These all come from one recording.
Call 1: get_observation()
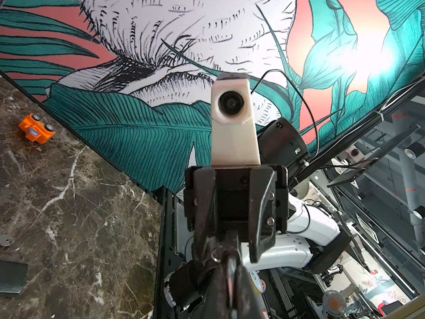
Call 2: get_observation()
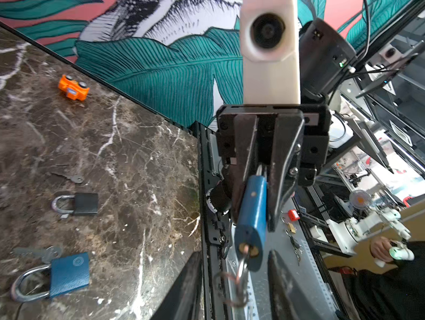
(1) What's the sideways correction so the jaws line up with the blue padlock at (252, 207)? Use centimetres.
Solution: 1.1 cm right
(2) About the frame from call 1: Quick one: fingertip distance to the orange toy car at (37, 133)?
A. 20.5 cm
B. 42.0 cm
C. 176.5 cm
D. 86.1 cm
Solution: B
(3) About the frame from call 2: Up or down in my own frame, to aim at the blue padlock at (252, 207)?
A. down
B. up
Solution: B
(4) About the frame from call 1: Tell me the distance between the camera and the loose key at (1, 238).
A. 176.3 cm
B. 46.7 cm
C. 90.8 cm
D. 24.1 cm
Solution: D
